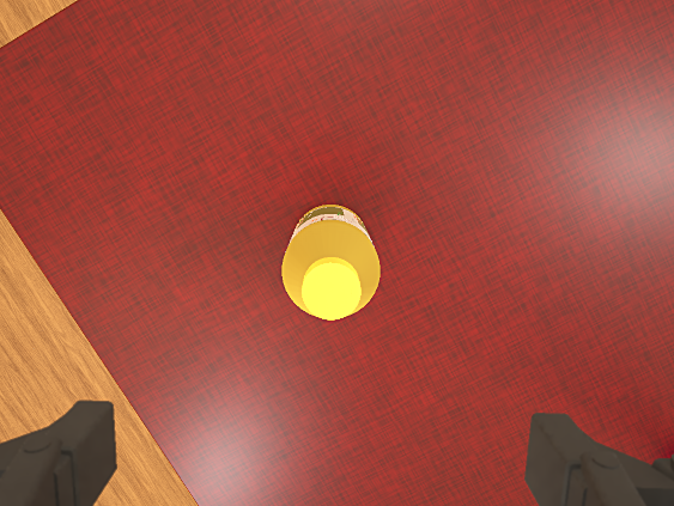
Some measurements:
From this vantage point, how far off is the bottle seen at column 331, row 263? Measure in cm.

approximately 25.1cm

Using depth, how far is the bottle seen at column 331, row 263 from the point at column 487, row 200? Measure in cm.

approximately 18.1cm

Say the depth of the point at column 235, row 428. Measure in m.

approximately 0.417m

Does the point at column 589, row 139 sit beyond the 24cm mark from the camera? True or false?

true

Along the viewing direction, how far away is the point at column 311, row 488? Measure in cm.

approximately 42.9cm

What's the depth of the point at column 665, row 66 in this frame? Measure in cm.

approximately 36.1cm

